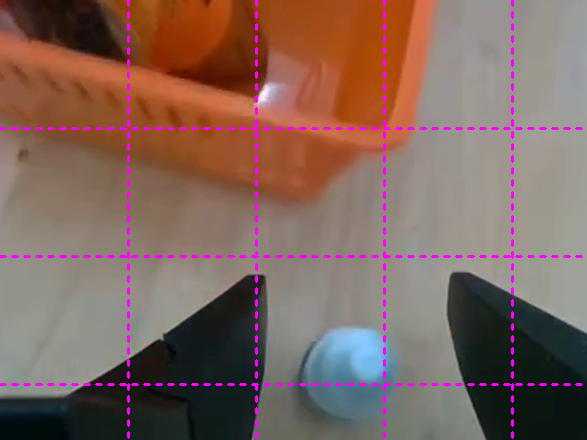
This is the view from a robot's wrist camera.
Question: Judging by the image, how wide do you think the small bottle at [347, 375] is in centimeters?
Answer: 2.3 cm

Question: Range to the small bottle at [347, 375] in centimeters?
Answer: 11.4 cm

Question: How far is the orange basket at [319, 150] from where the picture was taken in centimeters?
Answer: 10.3 cm

